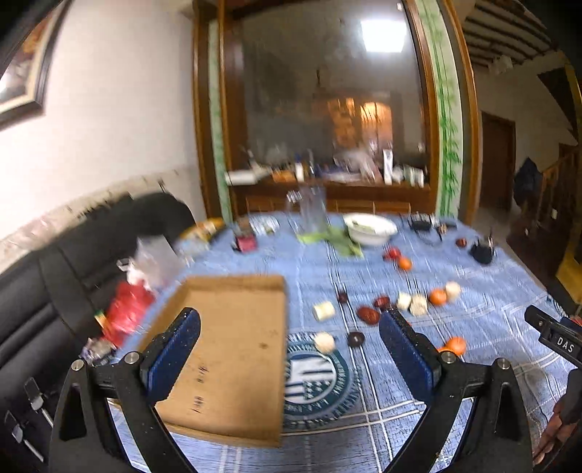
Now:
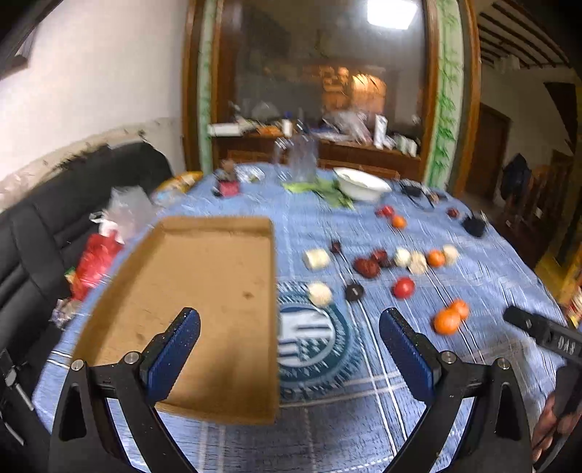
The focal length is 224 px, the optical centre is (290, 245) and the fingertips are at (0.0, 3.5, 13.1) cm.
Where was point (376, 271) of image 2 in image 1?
[376, 319]
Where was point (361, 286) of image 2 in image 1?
[362, 334]
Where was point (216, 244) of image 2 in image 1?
[235, 300]
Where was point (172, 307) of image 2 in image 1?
[198, 356]
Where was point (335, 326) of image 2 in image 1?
[337, 369]
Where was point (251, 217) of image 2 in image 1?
[265, 275]
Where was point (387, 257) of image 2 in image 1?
[389, 303]
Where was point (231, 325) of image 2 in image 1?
[248, 370]
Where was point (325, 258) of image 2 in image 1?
[330, 310]
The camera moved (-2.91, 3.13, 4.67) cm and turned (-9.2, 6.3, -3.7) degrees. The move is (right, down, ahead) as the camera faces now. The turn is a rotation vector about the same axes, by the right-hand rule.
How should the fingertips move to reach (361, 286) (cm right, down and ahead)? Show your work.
Match in image 1: (362, 334)
Lens distortion: too large to triangulate
Estimated depth ~ 27.4 cm
Right of the camera ~ 9.1 cm
Down from the camera ~ 5.3 cm
From the fingertips = (right, down, depth) - fingertips = (9.1, 5.3, 27.4) - (0.0, 3.5, 13.1) = (9.1, 1.8, 14.3) cm
If I closed now, would that point be between the fingertips? no
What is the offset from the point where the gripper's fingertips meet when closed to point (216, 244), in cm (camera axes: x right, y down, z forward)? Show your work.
Match in image 1: (235, 300)
Lens distortion: too large to triangulate
Estimated depth ~ 35.8 cm
Right of the camera ~ -12.2 cm
Down from the camera ~ -0.1 cm
From the fingertips = (right, down, depth) - fingertips = (-12.2, -0.1, 35.8) - (0.0, 3.5, 13.1) = (-12.2, -3.6, 22.7) cm
If I closed now, would that point be between the fingertips? no
